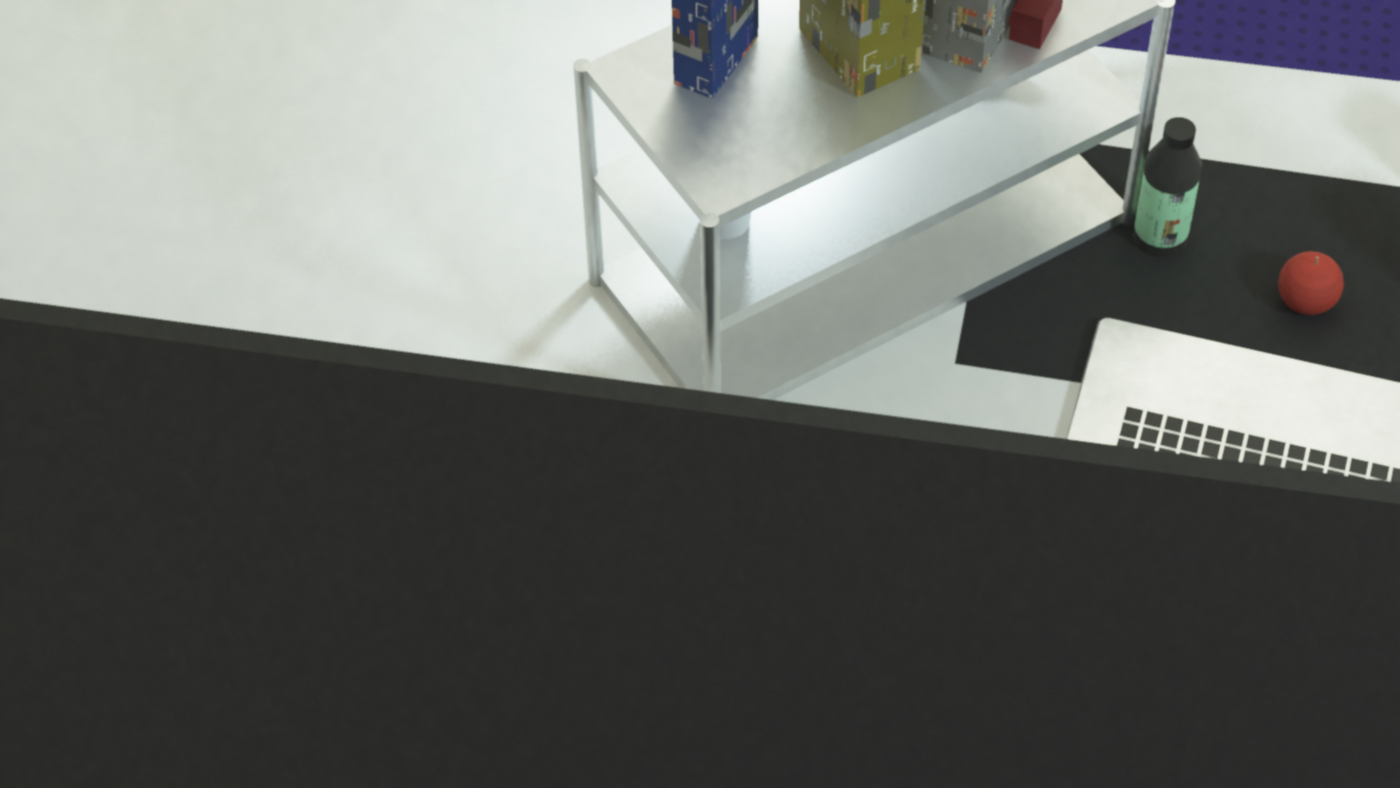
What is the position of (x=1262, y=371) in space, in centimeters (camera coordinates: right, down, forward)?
(52.8, -2.1, 260.4)

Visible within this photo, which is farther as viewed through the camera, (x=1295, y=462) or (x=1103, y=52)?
(x=1103, y=52)

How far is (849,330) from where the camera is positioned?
263.4 centimetres

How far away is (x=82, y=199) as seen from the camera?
2.769 m

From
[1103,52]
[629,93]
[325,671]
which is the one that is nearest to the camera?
[629,93]

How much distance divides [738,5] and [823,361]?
0.383 meters

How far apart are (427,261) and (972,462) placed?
760 millimetres

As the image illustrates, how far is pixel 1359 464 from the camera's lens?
8.322ft

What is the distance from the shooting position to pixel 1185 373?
8.541ft

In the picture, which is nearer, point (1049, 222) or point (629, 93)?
point (629, 93)

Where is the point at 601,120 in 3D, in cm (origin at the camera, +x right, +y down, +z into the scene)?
(-10.0, -27.8, 282.4)

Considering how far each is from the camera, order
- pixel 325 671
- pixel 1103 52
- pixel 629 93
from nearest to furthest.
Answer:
1. pixel 629 93
2. pixel 325 671
3. pixel 1103 52

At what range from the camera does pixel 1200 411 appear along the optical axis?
8.453 feet

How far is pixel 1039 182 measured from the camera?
2743mm

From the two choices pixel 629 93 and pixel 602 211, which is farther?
pixel 602 211

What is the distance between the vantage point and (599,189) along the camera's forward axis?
8.418 feet

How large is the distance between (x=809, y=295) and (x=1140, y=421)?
0.338 metres

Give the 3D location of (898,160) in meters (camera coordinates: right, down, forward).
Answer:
(0.184, -0.217, 2.573)

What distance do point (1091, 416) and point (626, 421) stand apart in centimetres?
57.1

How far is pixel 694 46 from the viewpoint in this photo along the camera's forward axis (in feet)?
7.832

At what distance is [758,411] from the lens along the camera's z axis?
216.0cm

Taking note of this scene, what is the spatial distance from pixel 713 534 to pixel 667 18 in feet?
2.626

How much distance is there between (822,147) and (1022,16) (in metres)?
0.218
